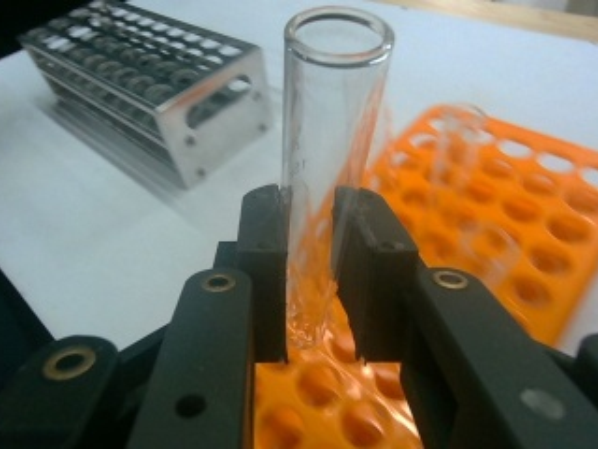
[INFO] the surface at (x=157, y=36) camera depth (millimeters): 341
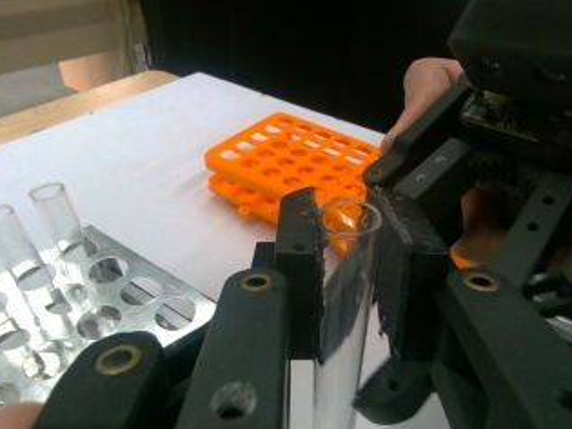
[INFO] the surface at (x=356, y=106) camera depth (millimeters): 1173
